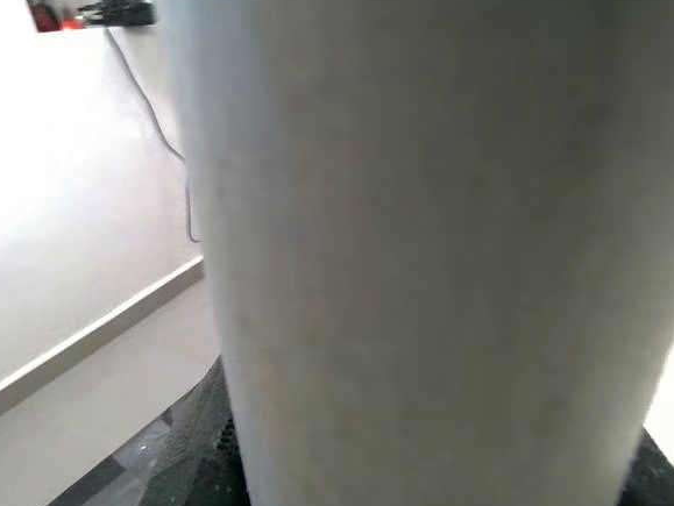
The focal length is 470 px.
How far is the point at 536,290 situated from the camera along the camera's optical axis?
1.64 inches

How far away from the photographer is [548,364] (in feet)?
0.14

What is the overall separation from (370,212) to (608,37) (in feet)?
0.08

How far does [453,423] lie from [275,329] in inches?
0.78

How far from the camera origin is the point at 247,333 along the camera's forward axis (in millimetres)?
50

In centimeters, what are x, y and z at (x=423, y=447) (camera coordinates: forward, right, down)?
(4.7, 0.9, 1.9)

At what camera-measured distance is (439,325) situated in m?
0.04

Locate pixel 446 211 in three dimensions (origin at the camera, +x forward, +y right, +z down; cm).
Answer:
(4.0, 0.9, -0.4)

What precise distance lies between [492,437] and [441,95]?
33mm

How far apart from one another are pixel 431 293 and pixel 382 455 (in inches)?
0.73

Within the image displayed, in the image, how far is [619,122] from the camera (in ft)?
0.13

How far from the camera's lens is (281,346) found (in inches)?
1.86

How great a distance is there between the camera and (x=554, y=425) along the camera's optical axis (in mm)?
46

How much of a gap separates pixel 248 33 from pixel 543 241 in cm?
3.1

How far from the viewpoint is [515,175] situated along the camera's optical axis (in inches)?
1.55

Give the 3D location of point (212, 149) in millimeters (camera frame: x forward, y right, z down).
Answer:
(47, -12, -10)

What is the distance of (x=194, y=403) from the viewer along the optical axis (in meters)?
0.07
